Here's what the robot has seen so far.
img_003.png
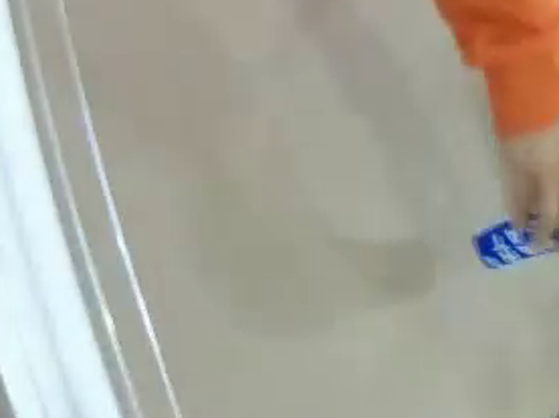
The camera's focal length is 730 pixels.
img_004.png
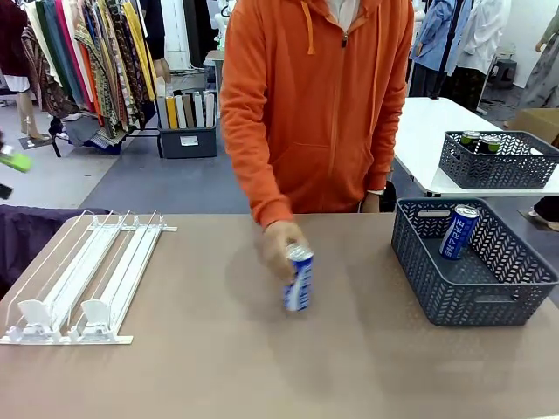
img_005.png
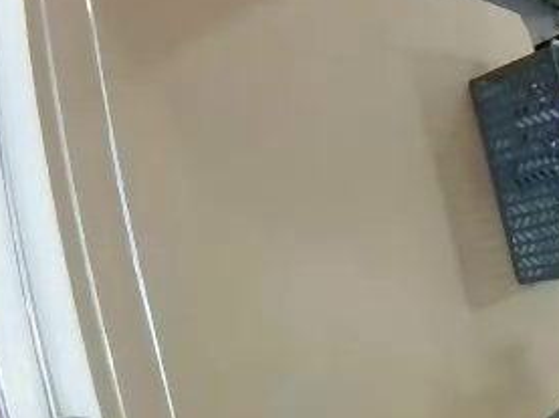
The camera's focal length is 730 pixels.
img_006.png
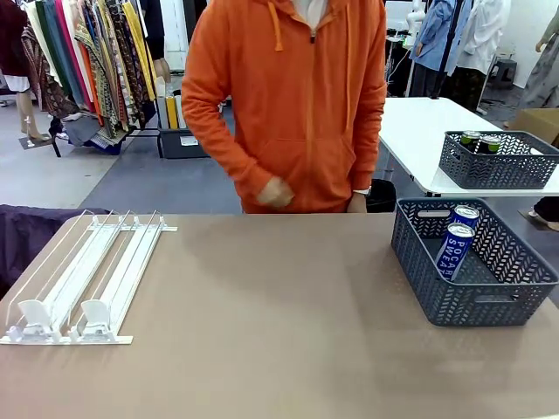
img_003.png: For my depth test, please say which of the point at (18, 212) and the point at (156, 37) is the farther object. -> the point at (156, 37)
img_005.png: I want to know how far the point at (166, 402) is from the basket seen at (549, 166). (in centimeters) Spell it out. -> fifty-seven centimetres
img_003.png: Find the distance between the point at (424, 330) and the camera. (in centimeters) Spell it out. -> sixty-four centimetres
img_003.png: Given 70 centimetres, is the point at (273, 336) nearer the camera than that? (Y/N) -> Y
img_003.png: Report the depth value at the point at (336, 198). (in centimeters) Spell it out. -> sixty-one centimetres
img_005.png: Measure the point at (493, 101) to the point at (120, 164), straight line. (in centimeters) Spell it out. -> fifty-five centimetres
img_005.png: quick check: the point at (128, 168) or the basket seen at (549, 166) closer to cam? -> the point at (128, 168)
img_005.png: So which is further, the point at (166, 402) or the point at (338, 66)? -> the point at (338, 66)
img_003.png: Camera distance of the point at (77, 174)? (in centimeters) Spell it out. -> forty-seven centimetres
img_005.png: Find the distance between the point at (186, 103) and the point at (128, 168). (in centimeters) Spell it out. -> eight centimetres
